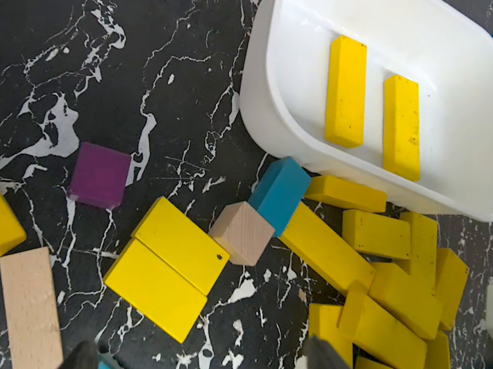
1. depth of the yellow wooden block at (x=143, y=279)
21.7 cm
2. Measure longest side of the yellow wooden block at (x=143, y=279).
6.1 cm
